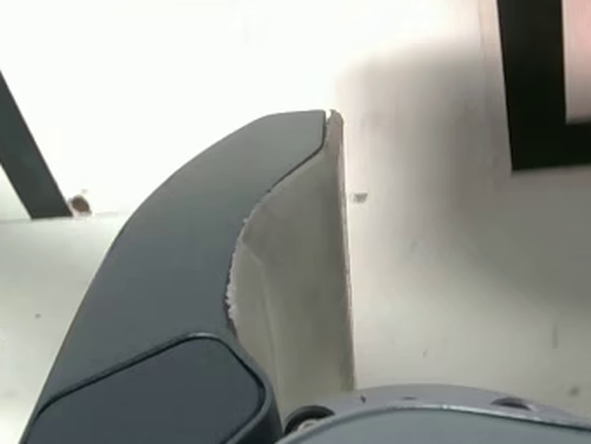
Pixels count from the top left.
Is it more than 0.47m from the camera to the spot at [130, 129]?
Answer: nope
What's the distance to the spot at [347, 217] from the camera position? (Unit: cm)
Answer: From the lens, the spot at [347, 217] is about 24.6cm away.
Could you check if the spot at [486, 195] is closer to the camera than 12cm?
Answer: nope
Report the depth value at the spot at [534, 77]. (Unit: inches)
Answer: The depth of the spot at [534, 77] is 7.8in.
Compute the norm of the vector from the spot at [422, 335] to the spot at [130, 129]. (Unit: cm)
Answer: The distance separating the spot at [422, 335] and the spot at [130, 129] is roughly 13.7cm.
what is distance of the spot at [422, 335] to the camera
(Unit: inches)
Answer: The spot at [422, 335] sits 10.7in from the camera.
